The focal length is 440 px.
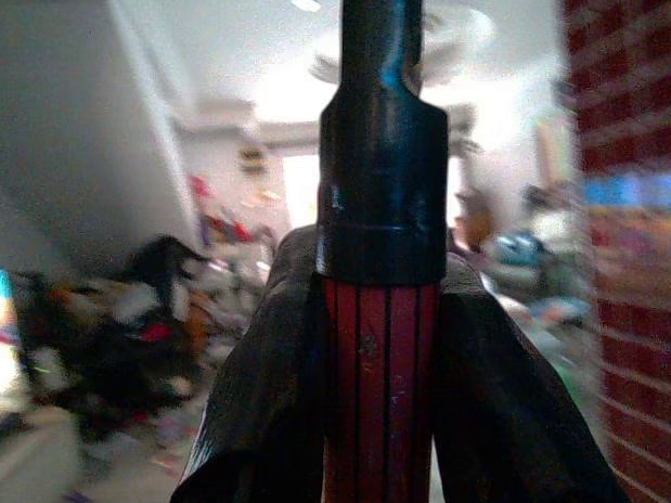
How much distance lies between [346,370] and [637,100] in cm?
60.2

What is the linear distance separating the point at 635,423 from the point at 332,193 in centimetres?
64.6

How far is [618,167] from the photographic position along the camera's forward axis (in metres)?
0.55

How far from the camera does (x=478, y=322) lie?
0.07 m

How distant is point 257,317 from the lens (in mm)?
69

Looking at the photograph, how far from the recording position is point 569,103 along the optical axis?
2.015 feet

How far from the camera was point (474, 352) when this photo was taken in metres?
0.06

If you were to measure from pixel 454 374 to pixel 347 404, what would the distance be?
1.8 centimetres

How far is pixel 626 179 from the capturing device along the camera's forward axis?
53.6 centimetres

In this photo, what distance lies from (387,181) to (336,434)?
1.70 inches

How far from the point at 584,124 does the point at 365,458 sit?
25.67 inches

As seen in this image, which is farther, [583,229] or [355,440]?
[583,229]

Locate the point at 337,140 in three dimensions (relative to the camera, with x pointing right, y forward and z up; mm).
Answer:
(0, 67, 17)

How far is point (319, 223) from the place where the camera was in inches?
2.84

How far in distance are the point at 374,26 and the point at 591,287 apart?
65.5 centimetres

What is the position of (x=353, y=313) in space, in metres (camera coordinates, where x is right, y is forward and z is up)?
(0.003, 0.068, -0.010)

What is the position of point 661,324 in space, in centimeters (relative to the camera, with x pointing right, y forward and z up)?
(37.0, 49.2, -8.3)

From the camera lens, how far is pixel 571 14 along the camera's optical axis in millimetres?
591

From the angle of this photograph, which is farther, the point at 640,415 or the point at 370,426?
the point at 640,415

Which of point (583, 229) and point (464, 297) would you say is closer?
point (464, 297)

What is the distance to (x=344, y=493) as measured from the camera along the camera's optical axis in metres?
0.08
